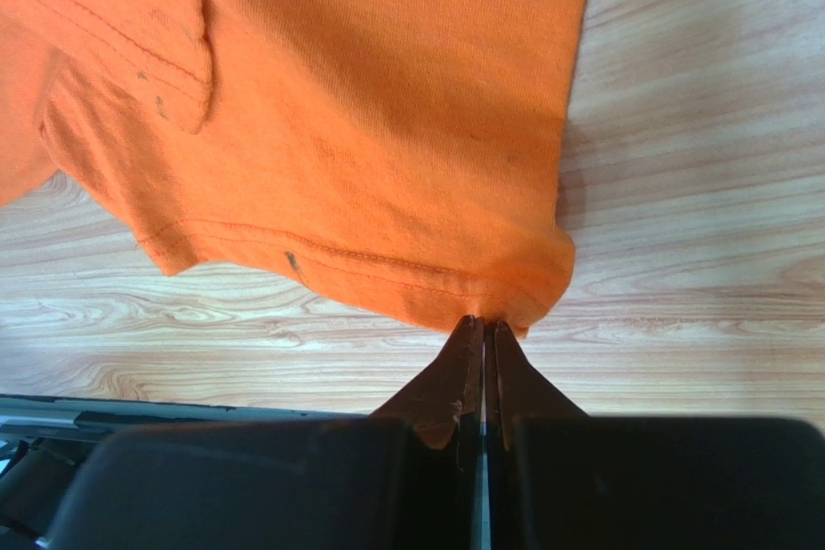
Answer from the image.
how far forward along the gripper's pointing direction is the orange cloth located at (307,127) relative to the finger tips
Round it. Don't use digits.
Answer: Five centimetres
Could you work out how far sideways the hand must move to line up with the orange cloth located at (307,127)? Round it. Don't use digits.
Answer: Left five centimetres
